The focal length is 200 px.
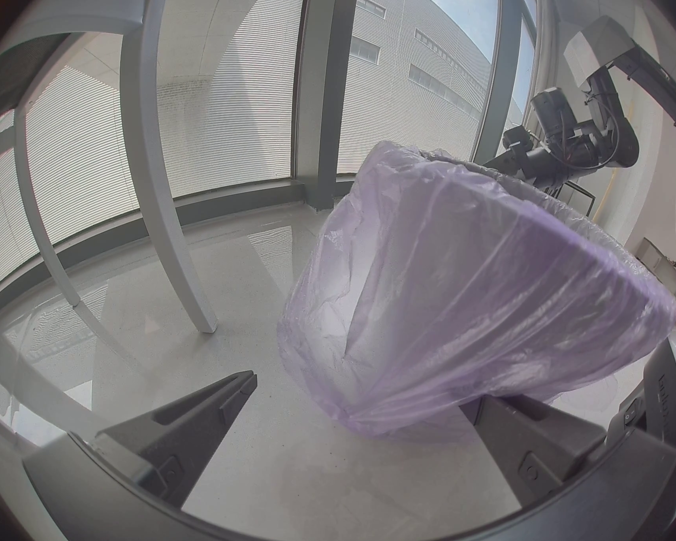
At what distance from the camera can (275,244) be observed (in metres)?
0.45

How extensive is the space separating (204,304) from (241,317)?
0.210ft

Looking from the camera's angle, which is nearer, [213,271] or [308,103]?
[213,271]

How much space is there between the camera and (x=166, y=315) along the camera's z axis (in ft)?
0.85

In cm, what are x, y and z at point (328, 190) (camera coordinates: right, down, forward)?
(-3.1, -24.0, 59.5)

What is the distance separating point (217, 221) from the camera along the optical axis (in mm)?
509

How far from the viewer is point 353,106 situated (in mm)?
613

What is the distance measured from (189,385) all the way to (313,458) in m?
0.16

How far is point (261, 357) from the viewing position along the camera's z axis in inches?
9.36

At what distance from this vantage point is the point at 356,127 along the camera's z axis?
0.67 meters

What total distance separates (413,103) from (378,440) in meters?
1.12

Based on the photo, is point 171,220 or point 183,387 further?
point 183,387

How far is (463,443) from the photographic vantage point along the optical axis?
16.7 centimetres

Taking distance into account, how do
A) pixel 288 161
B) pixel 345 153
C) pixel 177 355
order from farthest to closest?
pixel 345 153 > pixel 288 161 > pixel 177 355

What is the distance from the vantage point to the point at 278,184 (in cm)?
59.9

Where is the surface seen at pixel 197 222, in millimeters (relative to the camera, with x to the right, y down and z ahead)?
(-385, -132, 489)

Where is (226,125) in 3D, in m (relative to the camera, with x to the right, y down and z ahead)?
(-0.310, -0.399, 0.453)

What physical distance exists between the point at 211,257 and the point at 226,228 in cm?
12.9

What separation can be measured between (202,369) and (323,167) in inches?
21.32

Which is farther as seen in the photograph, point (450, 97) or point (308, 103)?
point (450, 97)

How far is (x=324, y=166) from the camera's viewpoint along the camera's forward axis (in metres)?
0.54

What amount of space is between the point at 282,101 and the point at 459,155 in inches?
47.50

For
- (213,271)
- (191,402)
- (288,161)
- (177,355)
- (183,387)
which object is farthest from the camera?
(288,161)
